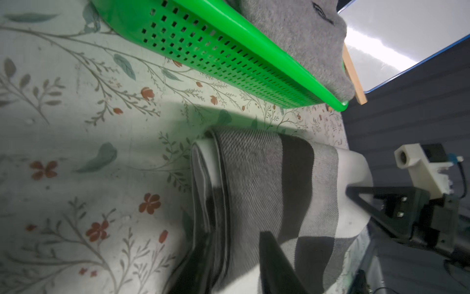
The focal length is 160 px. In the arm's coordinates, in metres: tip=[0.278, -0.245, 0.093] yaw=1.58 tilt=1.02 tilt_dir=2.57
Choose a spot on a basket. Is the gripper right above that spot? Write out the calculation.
Basket: at (196, 32)
Spot straight below the gripper: (178, 227)
Error right in the picture ≈ -0.030 m (measured parallel to the ground, though from here the point appears right of the landing spot)
Error up in the picture ≈ 0.135 m
Picture right, in the arm's axes = (cos(yaw), sin(yaw)) = (cos(1.58), sin(1.58)) = (-0.009, 1.000)
Picture up, in the arm's axes = (-sin(yaw), cos(yaw)) = (-1.000, -0.009)
Move = error right × picture right + error up × picture up = -0.030 × (-0.009, 1.000) + 0.135 × (-1.000, -0.009) = (-0.135, -0.031) m
New position = tip + move = (0.278, -0.245) + (-0.135, -0.031) = (0.143, -0.276) m
Distance to move = √((-0.135)² + (-0.031)²) = 0.139 m
Lined up (within 0.02 m)? 0.139 ≥ 0.02, so no
